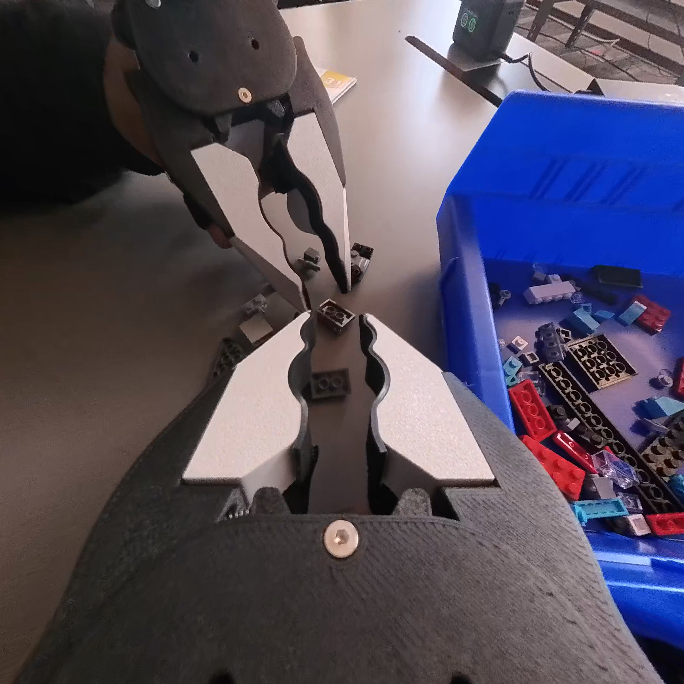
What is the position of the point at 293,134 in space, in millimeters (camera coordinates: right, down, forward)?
(-27, -113, 156)

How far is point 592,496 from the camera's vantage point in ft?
0.488

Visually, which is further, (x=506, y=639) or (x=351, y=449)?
(x=351, y=449)

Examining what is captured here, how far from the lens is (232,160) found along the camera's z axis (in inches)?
5.68

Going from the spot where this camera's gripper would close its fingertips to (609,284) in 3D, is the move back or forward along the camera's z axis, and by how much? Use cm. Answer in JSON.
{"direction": "forward", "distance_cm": 6.7}

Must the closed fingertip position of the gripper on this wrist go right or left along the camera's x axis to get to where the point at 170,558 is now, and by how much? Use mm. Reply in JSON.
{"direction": "left", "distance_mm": 27}

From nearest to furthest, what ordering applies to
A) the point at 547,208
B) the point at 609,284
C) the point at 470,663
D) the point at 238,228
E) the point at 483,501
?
1. the point at 470,663
2. the point at 483,501
3. the point at 238,228
4. the point at 547,208
5. the point at 609,284

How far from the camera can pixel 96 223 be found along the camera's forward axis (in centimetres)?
23.3

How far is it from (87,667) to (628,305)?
0.309 meters

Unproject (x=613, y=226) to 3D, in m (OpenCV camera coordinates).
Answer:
(0.189, -0.080, 0.199)

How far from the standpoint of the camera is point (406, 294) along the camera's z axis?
8.39 inches

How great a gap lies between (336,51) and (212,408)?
52.1cm

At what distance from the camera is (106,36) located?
155mm

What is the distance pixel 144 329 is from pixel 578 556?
22.9 cm

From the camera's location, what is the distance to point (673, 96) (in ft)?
1.017

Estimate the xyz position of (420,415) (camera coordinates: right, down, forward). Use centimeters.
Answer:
(2.2, 2.1, 8.0)

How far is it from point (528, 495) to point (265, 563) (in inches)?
2.17

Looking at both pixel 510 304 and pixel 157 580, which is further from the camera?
pixel 510 304

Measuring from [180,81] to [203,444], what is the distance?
0.509 ft

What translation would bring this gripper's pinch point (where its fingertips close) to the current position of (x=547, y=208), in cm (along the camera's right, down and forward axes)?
(14.0, -7.5, 4.1)

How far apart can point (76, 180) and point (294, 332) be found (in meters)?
0.255

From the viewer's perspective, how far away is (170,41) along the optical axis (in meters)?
0.123

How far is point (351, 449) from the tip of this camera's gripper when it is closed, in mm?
76

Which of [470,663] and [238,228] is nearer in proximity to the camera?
[470,663]

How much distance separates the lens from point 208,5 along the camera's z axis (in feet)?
0.414

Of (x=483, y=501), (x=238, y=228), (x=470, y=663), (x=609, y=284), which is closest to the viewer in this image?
(x=470, y=663)

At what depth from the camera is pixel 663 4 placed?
1.876 m
